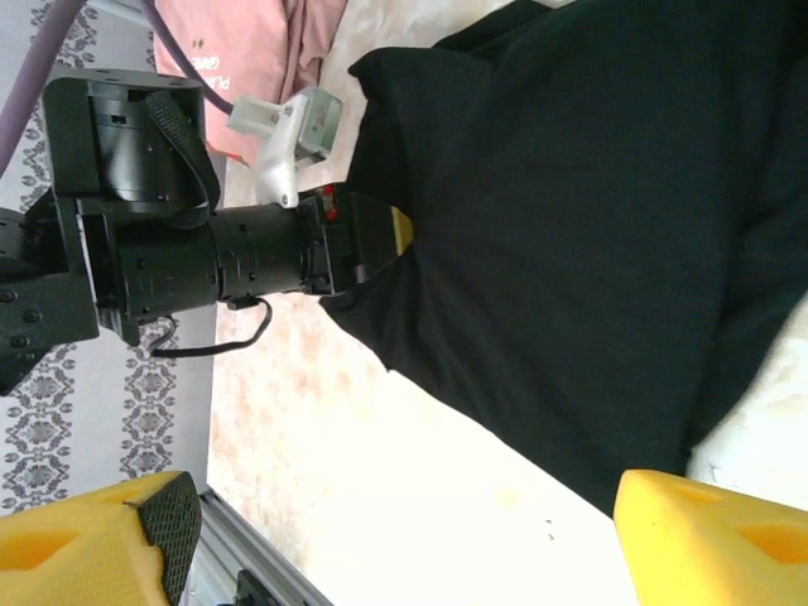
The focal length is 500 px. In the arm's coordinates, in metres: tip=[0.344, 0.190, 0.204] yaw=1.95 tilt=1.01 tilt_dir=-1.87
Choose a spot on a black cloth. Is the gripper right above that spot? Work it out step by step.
Black cloth: pixel (594, 160)
Where the gripper would land: (751, 420)
Offset right in the image ≈ -0.061 m
Offset up in the image ≈ 0.134 m
Image right, in the arm's axes = (cos(yaw), sin(yaw)) = (cos(1.95), sin(1.95)) = (-0.370, 0.929)
Image up, in the arm's axes = (-sin(yaw), cos(yaw)) = (-0.929, -0.370)
Move = offset right × image right + offset up × image up = -0.061 × (-0.370, 0.929) + 0.134 × (-0.929, -0.370) = (-0.102, -0.106) m
Goal = tip + move = (0.344, 0.190) + (-0.102, -0.106) = (0.242, 0.084) m
Distance to move = √((-0.102)² + (-0.106)²) = 0.147 m
Lined up (within 0.02 m)? 0.147 ≥ 0.02, so no
